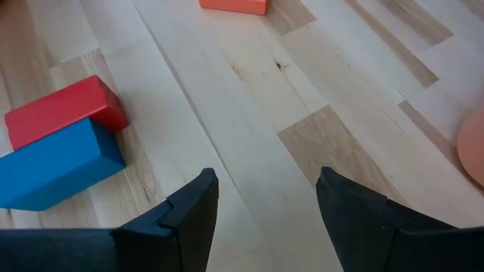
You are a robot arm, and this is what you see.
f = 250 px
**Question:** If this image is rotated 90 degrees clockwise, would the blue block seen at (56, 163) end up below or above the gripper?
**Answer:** above

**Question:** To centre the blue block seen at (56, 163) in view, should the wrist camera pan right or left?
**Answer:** left

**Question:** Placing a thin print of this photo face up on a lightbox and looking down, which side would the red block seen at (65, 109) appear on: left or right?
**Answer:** left

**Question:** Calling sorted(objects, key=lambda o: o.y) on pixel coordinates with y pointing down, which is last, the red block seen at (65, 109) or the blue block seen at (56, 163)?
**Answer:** the blue block

